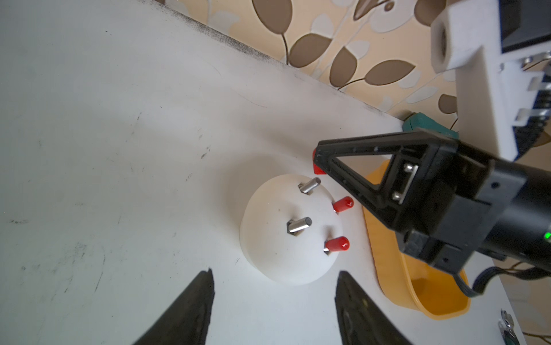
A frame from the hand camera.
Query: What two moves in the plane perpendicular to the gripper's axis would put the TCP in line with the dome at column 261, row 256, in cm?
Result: left by 1.3 cm, down by 6.3 cm
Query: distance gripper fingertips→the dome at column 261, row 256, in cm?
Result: roughly 9.4 cm
